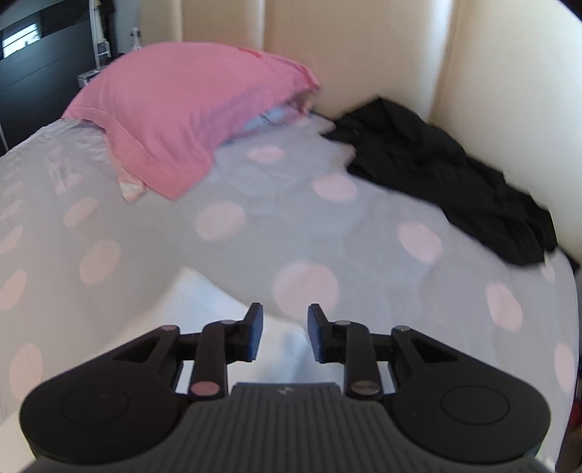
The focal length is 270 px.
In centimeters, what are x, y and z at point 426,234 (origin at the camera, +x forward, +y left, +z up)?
(35.9, -19.7, 1.9)

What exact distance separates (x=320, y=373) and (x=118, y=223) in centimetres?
34.7

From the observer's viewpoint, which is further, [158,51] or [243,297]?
[158,51]

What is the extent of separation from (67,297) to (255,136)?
0.462 m

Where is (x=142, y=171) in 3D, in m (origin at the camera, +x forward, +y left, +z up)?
(0.421, 0.258, 0.133)

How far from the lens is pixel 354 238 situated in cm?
34.7

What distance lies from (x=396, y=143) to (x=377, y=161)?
0.072 meters

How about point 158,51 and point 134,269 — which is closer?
point 134,269

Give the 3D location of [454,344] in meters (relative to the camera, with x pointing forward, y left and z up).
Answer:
(0.243, -0.179, -0.105)

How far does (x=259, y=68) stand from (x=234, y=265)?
0.449 meters

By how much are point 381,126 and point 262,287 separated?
401 millimetres

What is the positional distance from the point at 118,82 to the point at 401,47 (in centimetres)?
64.5

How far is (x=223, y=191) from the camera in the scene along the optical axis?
410 millimetres

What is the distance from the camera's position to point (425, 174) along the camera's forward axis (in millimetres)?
411

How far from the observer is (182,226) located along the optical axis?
354 mm

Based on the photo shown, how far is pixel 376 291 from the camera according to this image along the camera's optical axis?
292 millimetres

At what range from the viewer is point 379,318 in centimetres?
26.9

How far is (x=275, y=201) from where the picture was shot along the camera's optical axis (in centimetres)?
39.4

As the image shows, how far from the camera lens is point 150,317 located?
25.8cm

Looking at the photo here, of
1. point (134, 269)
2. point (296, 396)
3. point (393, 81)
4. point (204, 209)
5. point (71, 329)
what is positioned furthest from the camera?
point (393, 81)

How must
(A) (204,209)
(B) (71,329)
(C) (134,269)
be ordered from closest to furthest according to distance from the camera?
1. (B) (71,329)
2. (C) (134,269)
3. (A) (204,209)

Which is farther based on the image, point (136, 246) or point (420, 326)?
point (136, 246)

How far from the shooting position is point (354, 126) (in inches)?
20.67
